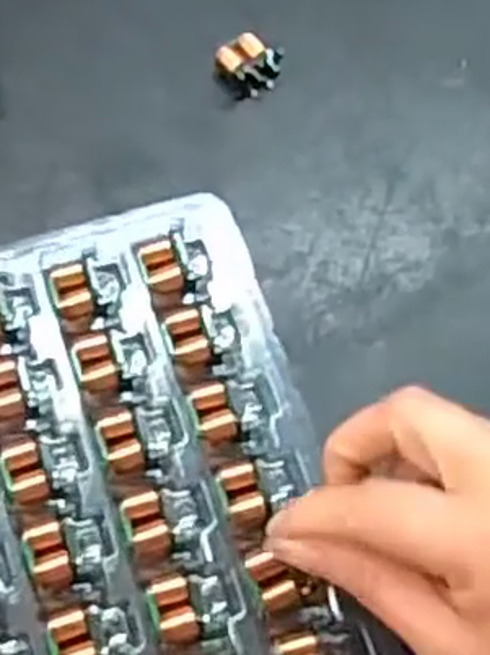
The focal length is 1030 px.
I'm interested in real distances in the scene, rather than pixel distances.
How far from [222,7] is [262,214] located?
98 mm

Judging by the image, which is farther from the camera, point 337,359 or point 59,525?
point 337,359

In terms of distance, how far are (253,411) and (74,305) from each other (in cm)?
7.1

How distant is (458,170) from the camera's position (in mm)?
418

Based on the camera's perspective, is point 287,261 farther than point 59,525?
Yes

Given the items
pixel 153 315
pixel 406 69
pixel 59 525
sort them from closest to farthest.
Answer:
pixel 59 525 → pixel 153 315 → pixel 406 69

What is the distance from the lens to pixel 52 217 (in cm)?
39.0

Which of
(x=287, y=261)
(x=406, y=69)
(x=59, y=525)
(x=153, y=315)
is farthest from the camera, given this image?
(x=406, y=69)

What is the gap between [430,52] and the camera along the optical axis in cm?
43.6

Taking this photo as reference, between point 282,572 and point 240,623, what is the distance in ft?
0.07

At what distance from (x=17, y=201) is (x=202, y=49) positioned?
10.1 centimetres

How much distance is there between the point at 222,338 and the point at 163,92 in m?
0.12

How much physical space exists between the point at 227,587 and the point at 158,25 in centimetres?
23.4

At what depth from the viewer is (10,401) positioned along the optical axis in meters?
0.33

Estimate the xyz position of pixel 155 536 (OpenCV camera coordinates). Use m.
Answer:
(-0.028, 0.066, 0.320)

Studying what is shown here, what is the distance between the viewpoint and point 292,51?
0.43 m

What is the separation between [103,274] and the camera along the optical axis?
35.0 cm

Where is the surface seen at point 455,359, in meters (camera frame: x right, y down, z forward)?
(0.076, 0.012, 0.384)

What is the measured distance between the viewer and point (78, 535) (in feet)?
1.04

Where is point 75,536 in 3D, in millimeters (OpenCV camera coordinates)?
(-53, 65, 316)

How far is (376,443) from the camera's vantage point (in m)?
0.30

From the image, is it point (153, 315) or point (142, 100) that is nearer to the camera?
point (153, 315)

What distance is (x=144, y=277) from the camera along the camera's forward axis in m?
0.35
